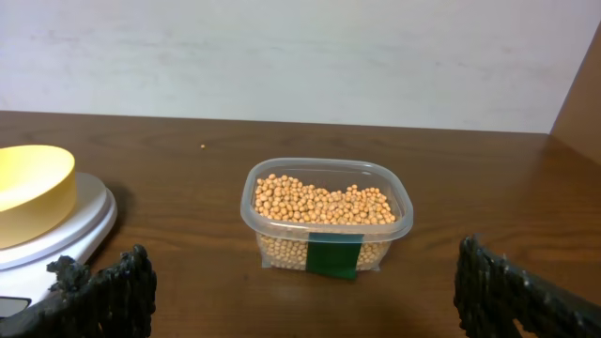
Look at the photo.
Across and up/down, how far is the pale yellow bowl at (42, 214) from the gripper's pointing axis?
21.9 cm left, 7.3 cm down.
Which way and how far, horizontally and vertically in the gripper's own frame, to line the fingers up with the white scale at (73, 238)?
20.8 cm left, 10.5 cm down.
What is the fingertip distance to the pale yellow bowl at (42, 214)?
27.3 cm.
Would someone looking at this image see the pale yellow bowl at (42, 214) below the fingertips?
No.
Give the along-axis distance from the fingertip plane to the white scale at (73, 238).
15.3 cm.
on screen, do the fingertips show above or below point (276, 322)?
Above.
